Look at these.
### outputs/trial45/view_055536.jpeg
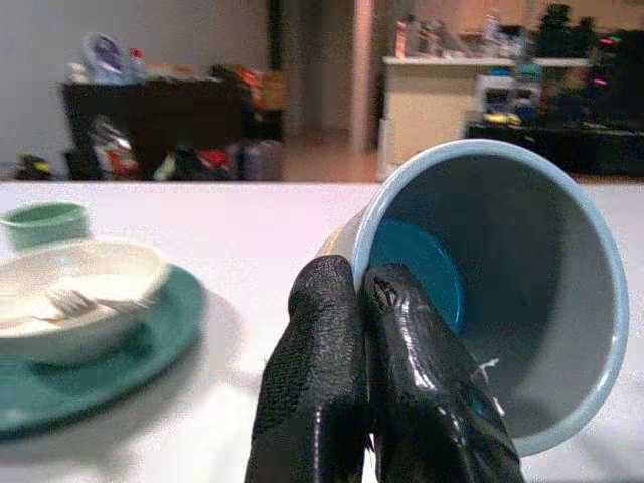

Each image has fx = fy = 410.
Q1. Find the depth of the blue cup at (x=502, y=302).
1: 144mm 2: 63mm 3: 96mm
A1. 1

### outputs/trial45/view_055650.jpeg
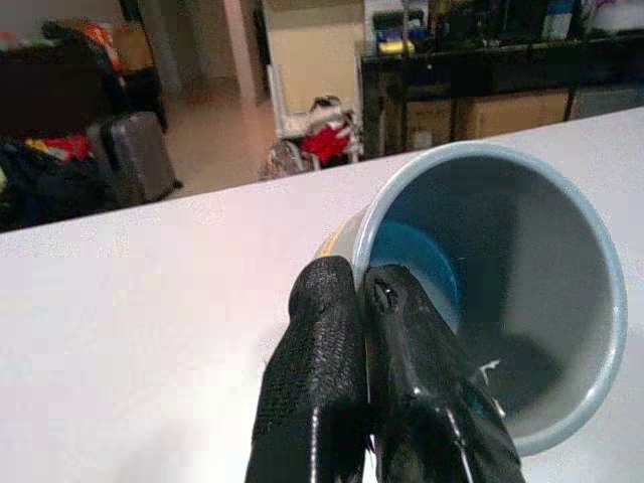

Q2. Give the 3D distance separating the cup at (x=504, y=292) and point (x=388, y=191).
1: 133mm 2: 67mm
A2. 2

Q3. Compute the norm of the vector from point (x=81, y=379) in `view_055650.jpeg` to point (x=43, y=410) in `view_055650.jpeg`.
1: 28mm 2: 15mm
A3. 1

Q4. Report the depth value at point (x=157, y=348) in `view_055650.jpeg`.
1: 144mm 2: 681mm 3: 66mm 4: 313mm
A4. 4

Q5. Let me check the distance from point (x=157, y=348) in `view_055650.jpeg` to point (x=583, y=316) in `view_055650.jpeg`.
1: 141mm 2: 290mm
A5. 2

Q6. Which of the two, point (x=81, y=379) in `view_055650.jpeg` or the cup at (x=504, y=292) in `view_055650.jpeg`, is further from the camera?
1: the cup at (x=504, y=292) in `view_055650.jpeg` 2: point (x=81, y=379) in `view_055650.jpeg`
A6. 2

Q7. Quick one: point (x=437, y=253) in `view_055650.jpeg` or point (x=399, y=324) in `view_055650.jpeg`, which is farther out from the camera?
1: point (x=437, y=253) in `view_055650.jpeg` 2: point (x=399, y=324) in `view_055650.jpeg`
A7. 1

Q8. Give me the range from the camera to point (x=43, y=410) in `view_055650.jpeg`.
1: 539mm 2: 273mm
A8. 2

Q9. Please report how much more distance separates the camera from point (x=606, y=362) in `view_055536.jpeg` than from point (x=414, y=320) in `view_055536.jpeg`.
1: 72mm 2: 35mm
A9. 2

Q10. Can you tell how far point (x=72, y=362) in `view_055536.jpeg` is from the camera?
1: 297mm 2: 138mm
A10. 1

